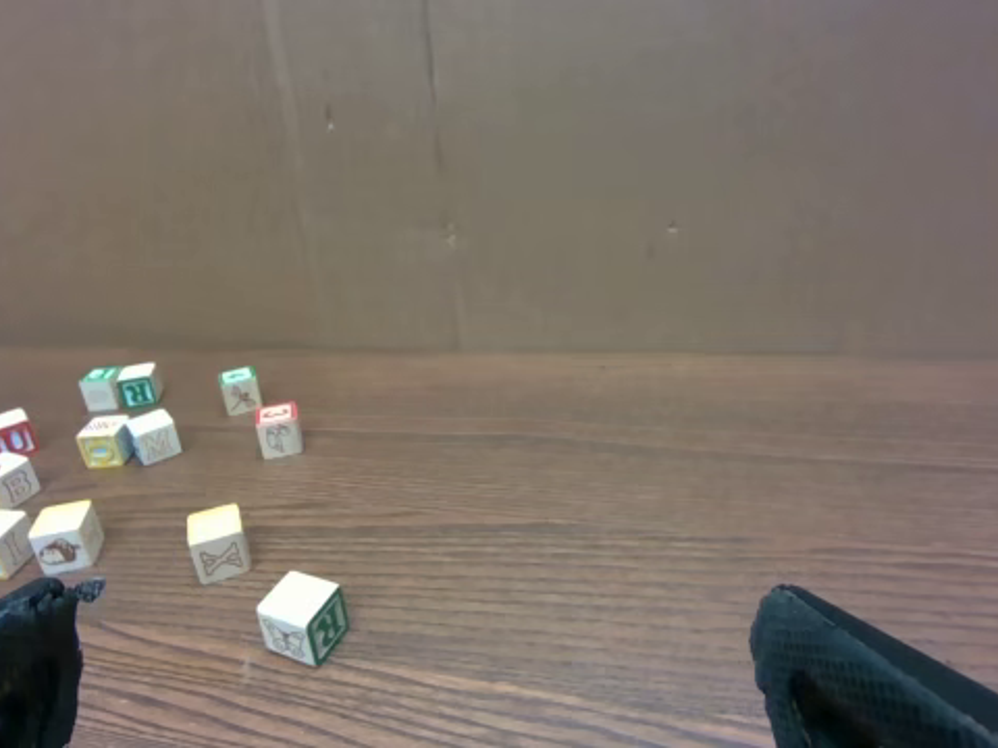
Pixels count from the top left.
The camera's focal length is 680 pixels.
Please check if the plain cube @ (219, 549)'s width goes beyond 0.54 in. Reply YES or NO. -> YES
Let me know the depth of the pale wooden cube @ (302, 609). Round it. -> 13 in
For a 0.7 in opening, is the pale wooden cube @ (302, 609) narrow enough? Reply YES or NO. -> NO
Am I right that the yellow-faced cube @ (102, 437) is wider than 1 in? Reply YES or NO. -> YES
